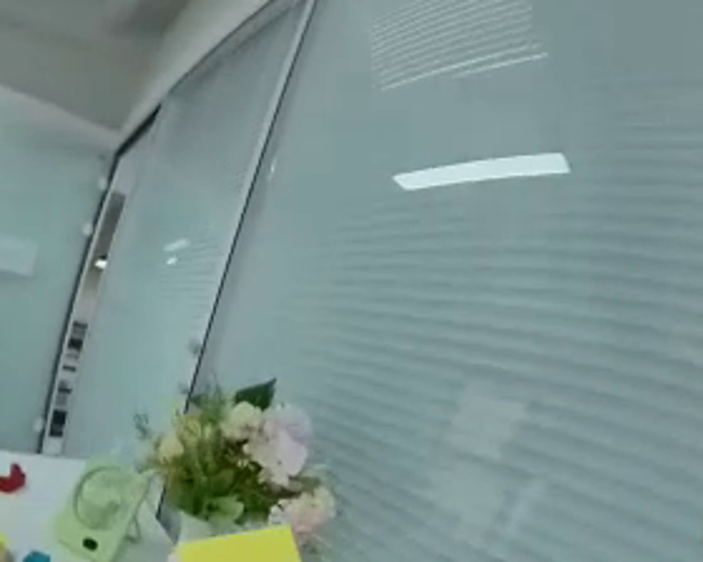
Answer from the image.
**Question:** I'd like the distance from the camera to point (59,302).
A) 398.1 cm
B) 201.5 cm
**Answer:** B

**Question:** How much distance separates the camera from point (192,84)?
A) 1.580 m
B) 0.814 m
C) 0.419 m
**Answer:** A

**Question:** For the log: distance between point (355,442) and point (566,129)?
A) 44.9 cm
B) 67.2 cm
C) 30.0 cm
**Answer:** A

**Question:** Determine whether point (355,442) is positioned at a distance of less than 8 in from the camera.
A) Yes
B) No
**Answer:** B

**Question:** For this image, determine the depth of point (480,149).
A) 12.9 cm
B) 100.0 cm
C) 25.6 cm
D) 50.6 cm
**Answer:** D

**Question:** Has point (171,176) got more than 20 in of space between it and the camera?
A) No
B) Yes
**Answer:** B

